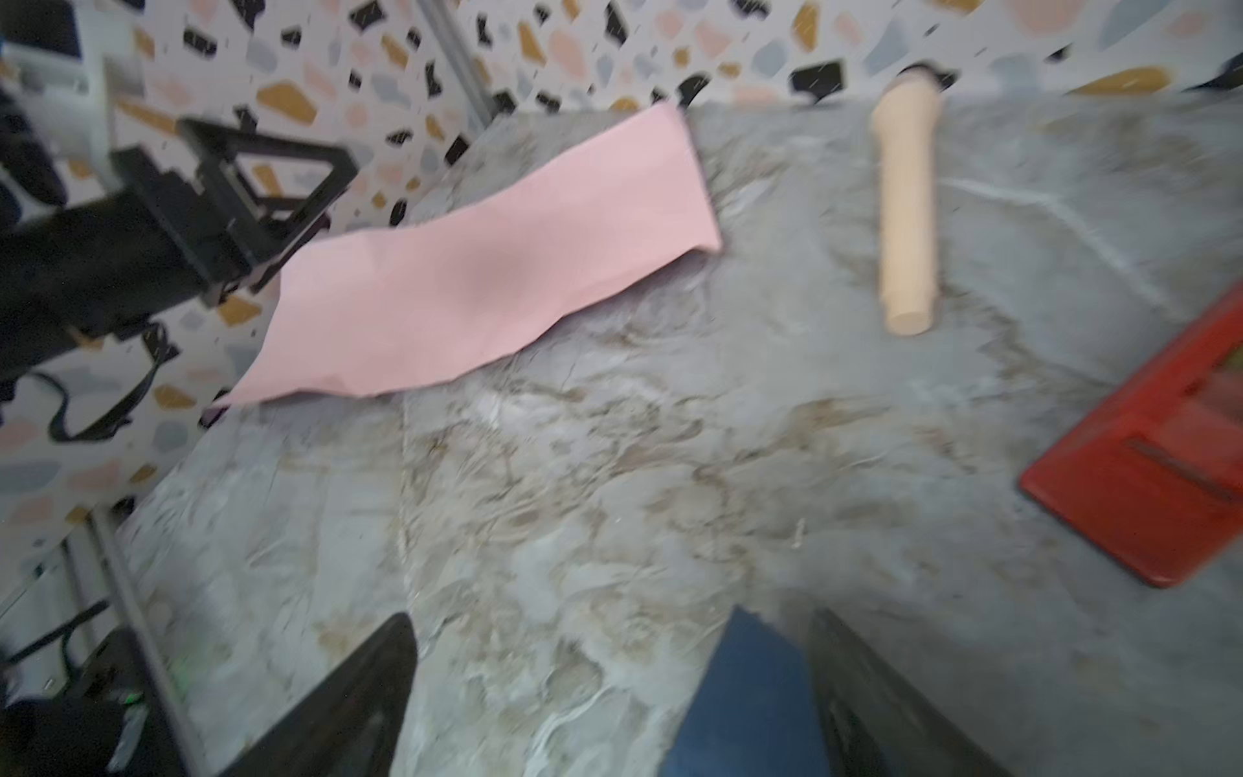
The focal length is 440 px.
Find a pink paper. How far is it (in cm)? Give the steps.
Position in the image: (408, 305)
Endpoints: (256, 360), (703, 183)
Size in the image = √((703 − 256)² + (360 − 183)²) = 481 px
Physical size ≈ 58.6 cm
Depth = focal length × physical size ÷ size in the image = 440 × 58.6 ÷ 481 = 53.6 cm
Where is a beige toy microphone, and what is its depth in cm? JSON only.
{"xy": [908, 109], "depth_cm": 34.1}
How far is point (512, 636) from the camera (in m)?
0.274
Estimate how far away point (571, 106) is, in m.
0.667
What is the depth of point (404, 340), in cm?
47.5
